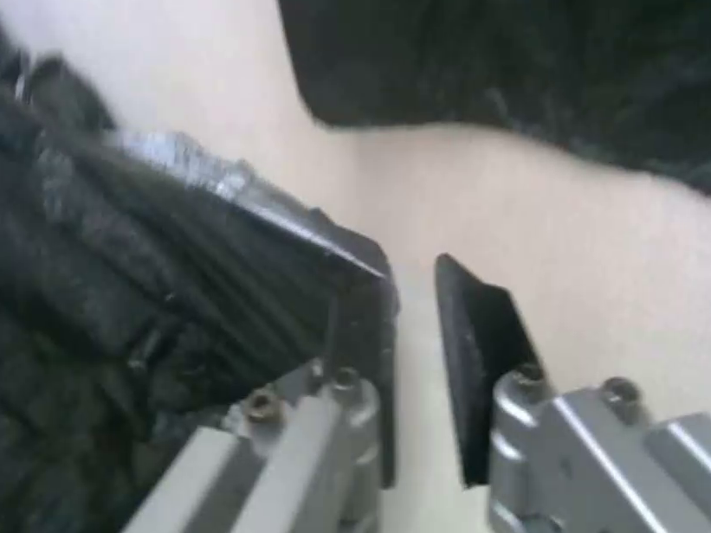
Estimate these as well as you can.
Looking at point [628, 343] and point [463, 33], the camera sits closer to point [463, 33].
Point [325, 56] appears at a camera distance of 0.29 metres.
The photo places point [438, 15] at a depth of 0.27 metres.
